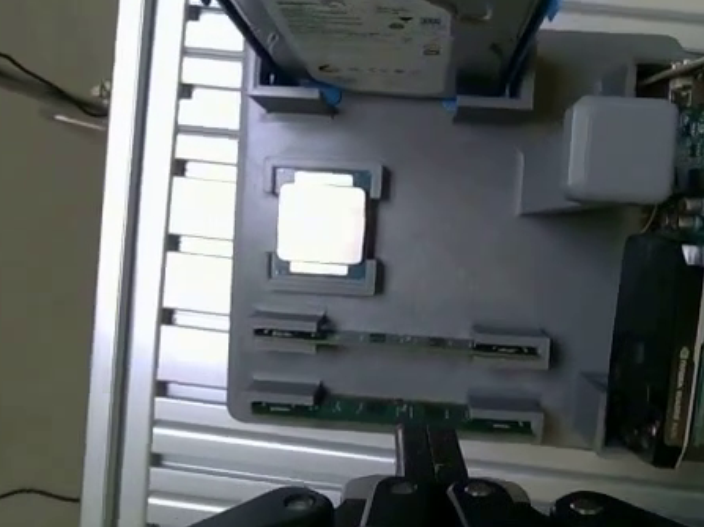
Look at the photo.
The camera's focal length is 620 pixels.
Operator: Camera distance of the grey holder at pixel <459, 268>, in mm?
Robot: 311 mm
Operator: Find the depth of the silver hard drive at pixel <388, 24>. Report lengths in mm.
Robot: 213 mm
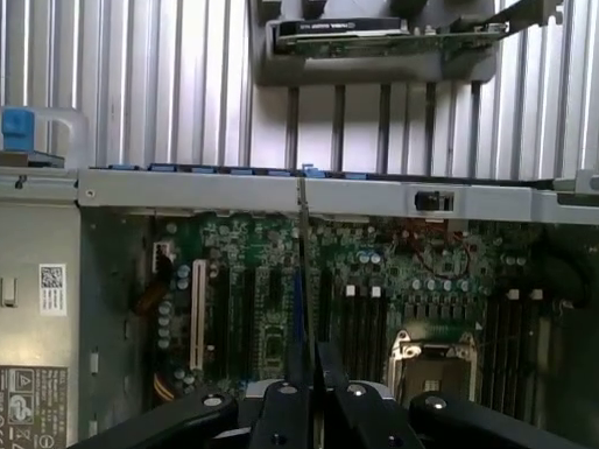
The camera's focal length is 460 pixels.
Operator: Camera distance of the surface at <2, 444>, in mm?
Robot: 214 mm
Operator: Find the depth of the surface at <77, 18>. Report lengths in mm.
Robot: 363 mm
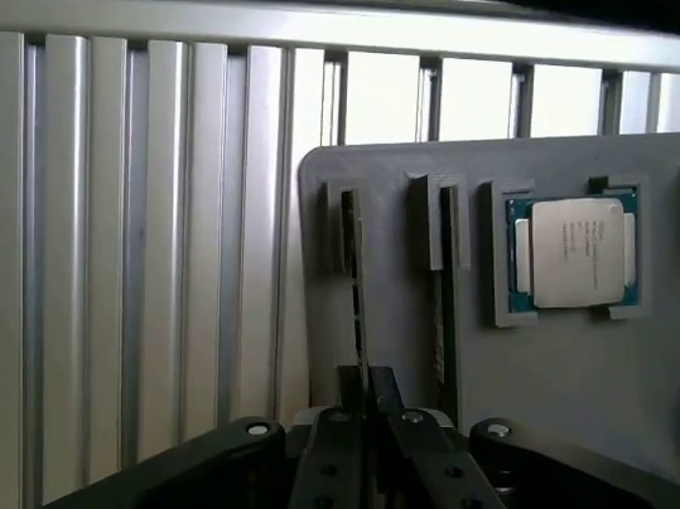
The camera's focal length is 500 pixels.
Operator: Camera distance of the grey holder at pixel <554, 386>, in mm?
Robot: 214 mm
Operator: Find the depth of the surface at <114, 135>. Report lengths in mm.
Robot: 199 mm
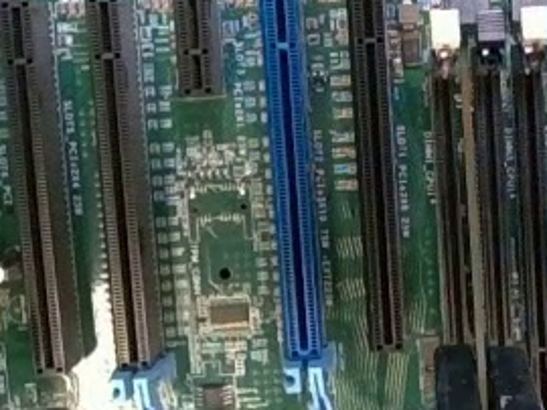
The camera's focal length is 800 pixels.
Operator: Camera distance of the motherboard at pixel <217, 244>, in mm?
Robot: 208 mm
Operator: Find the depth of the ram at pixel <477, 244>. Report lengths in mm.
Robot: 194 mm
